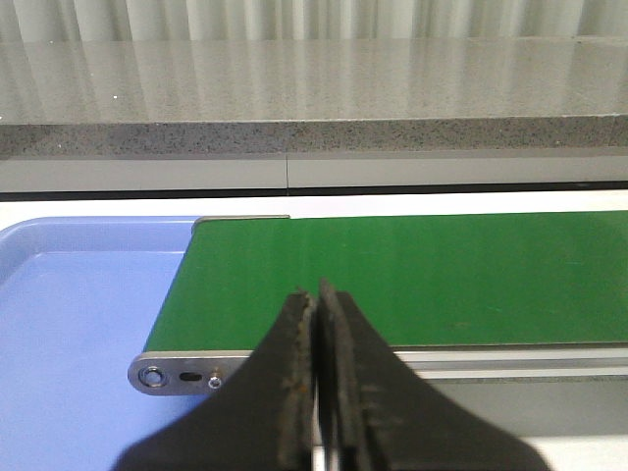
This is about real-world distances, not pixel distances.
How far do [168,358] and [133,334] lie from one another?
0.420 ft

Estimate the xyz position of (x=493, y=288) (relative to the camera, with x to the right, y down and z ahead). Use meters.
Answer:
(0.112, 0.047, 0.304)

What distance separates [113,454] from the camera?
0.282m

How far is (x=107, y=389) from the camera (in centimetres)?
32.2

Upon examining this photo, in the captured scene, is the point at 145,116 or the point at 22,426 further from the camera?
the point at 145,116

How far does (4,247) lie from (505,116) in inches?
20.70

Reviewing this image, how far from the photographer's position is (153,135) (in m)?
0.550

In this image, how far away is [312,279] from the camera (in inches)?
12.55

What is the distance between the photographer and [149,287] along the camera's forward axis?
1.372 feet

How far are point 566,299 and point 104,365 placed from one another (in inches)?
12.14

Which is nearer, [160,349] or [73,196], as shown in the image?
[160,349]

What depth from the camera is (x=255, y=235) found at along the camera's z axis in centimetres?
36.8

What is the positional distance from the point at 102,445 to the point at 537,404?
256mm

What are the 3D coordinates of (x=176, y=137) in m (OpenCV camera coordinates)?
(-0.158, -0.087, 0.551)

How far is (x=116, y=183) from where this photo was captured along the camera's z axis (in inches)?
23.03

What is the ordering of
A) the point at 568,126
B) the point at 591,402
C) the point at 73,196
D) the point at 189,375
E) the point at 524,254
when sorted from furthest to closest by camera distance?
the point at 73,196, the point at 568,126, the point at 524,254, the point at 591,402, the point at 189,375

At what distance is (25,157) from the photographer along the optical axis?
0.564m

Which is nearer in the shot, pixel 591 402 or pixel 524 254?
pixel 591 402

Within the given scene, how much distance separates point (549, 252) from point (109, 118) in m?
0.479

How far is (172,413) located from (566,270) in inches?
10.61

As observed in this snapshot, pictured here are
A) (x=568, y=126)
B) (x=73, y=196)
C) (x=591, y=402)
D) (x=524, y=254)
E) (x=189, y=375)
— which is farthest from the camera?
(x=73, y=196)

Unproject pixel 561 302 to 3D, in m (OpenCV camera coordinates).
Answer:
(0.148, 0.053, 0.290)

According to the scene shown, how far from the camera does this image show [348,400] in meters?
0.075
